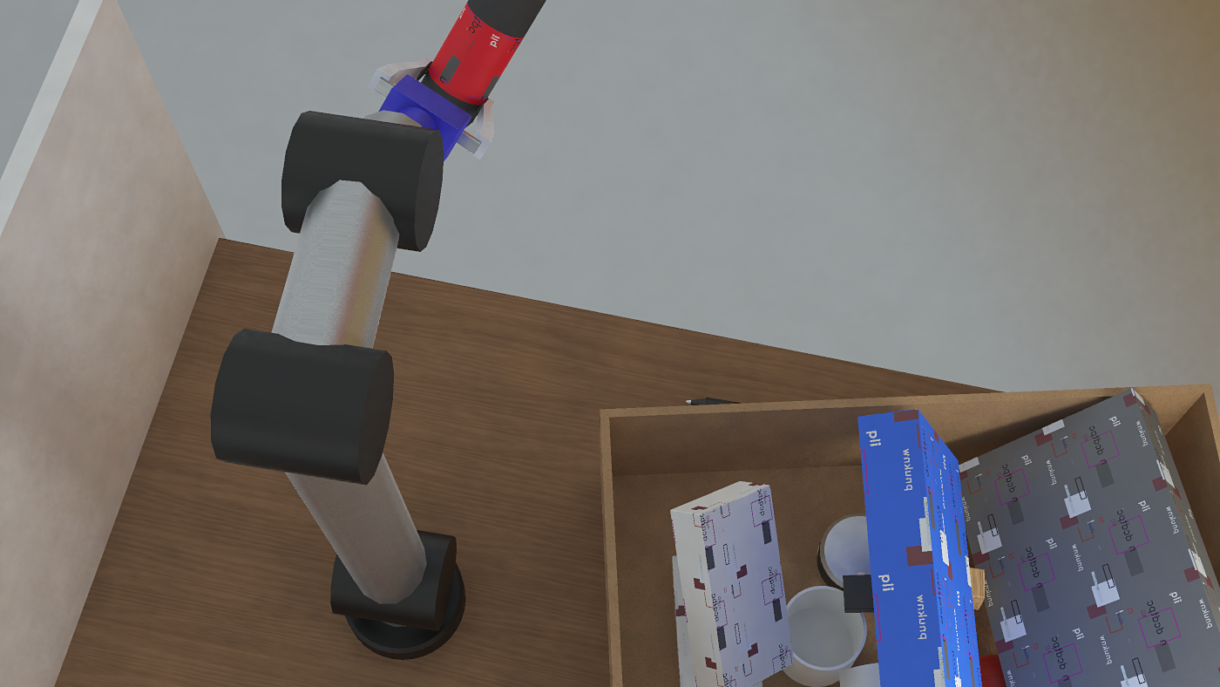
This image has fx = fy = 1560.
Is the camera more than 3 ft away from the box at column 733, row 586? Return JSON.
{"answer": true}

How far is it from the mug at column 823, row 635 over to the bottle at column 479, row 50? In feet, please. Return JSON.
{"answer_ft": 2.2}

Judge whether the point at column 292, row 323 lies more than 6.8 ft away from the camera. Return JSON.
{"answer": false}

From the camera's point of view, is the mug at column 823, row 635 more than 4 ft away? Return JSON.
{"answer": true}

